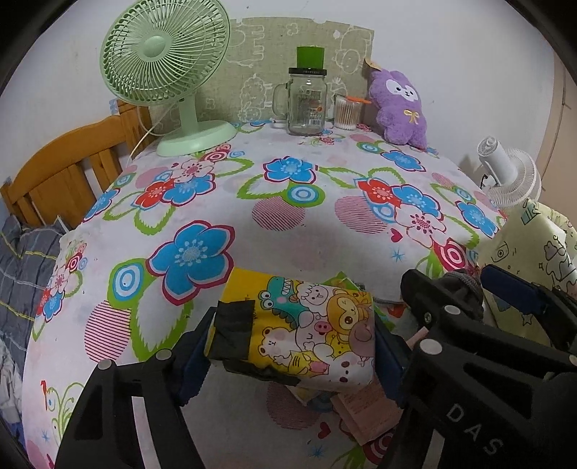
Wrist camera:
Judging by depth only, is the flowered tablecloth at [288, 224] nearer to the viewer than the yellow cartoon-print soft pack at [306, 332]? No
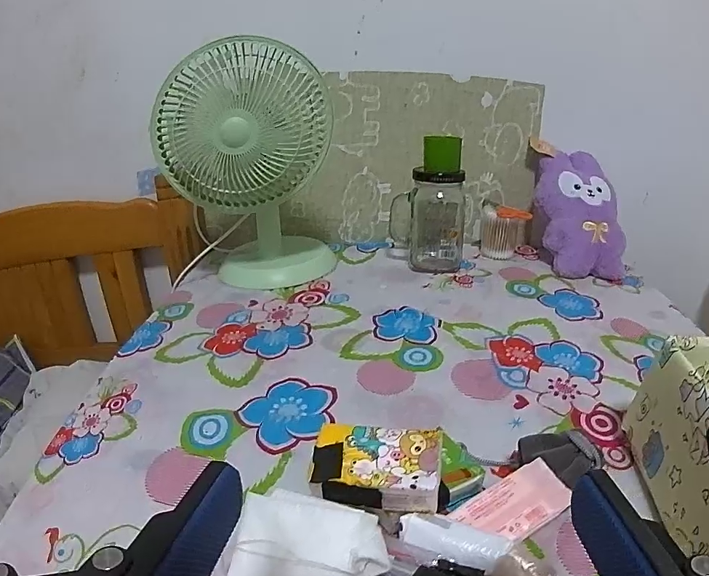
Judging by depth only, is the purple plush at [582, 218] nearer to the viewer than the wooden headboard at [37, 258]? Yes
